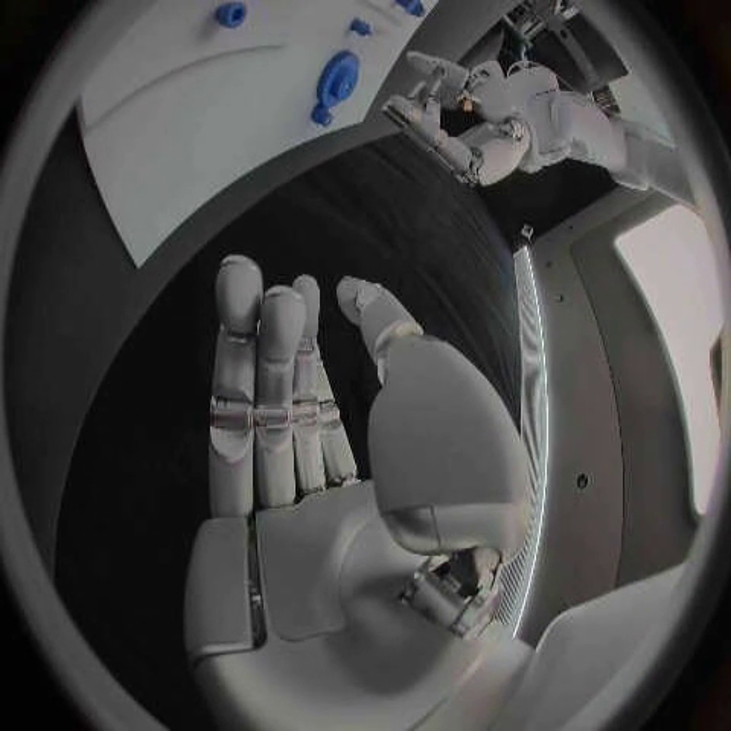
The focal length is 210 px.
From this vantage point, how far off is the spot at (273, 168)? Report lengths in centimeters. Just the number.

20.0

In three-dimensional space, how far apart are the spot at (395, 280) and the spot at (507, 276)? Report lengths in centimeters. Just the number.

194.9

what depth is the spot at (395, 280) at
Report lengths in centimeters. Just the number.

88.5

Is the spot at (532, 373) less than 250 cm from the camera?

Yes.

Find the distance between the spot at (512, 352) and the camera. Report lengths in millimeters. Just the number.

1556

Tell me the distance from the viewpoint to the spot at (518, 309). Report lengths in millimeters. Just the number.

1942

